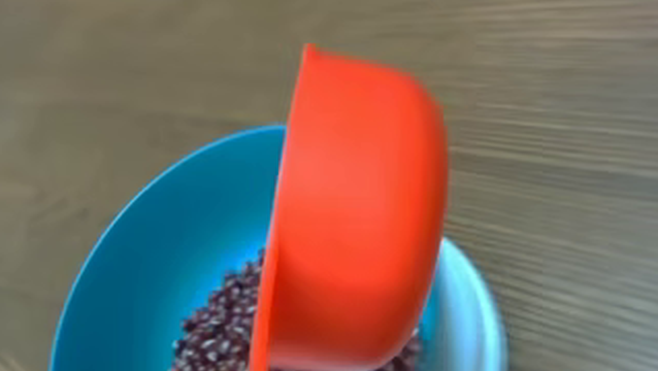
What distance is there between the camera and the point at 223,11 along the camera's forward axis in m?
0.544

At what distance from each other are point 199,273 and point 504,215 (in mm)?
154

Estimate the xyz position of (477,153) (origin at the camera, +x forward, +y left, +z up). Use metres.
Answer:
(0.367, -0.078, 0.017)

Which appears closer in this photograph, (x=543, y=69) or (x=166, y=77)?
(x=543, y=69)

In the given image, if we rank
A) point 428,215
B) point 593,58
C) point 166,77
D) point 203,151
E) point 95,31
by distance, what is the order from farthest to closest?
point 95,31, point 166,77, point 593,58, point 203,151, point 428,215

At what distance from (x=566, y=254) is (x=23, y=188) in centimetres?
41.8

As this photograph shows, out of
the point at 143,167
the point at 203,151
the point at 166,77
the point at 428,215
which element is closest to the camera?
the point at 428,215

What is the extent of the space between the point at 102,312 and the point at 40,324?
173 mm

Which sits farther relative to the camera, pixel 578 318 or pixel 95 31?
pixel 95 31

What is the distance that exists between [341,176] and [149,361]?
0.759 ft

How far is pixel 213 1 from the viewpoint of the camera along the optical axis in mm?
558

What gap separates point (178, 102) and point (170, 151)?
49 mm

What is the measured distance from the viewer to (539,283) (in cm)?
31.3

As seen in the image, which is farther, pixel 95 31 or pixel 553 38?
pixel 95 31

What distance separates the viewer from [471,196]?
35.3 cm

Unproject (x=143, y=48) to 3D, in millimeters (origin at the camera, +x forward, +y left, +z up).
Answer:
(566, 159, 117)

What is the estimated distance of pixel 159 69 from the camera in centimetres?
53.9

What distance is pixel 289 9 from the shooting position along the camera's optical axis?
507 millimetres

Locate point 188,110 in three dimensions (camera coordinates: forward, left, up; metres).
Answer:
(0.494, 0.105, 0.056)

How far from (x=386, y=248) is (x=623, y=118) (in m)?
0.275

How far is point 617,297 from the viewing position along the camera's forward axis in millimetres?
296

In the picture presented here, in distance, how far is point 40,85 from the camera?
0.609 meters

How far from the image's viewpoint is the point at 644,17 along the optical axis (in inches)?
14.62
